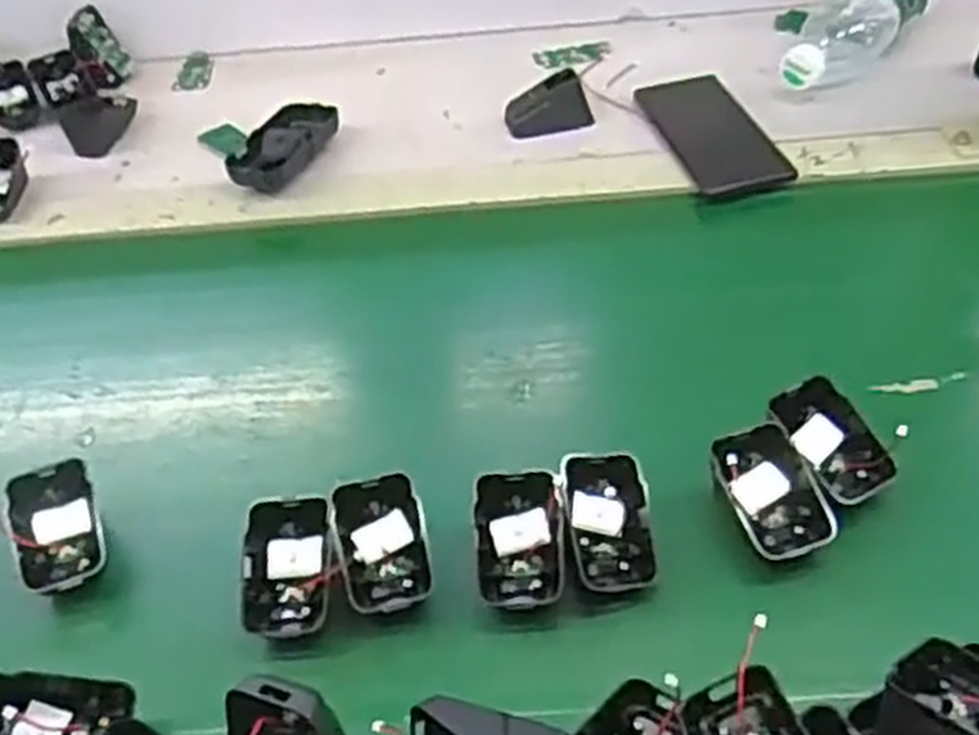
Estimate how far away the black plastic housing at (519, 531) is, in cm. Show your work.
Opposite edges: (518, 472), (520, 610)
Actual size across the line of sight ≈ 6.9 cm
Size in the image = √((520 − 518)² + (610 − 472)²) = 138 px
Focal length ≈ 1020 px
Distance = focal length × actual size / size in the image = 1020 × 6.9 / 138 = 51.0 cm
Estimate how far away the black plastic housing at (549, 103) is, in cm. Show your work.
Opposite edges: (505, 123), (585, 94)
Actual size across the line of sight ≈ 6.9 cm
Size in the image = √((585 − 505)² + (123 − 94)²) = 85 px
Distance = focal length × actual size / size in the image = 1020 × 6.9 / 85 = 82.8 cm
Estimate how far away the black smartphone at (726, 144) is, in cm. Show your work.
Opposite edges: (634, 92), (796, 178)
Actual size across the line of sight ≈ 14.4 cm
Size in the image = √((796 − 634)² + (178 − 92)²) = 183 px
Distance = focal length × actual size / size in the image = 1020 × 14.4 / 183 = 80.3 cm
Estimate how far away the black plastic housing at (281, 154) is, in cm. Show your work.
Opposite edges: (242, 185), (326, 105)
Actual size across the line of sight ≈ 9.3 cm
Size in the image = √((326 − 242)² + (185 − 105)²) = 116 px
Distance = focal length × actual size / size in the image = 1020 × 9.3 / 116 = 81.8 cm
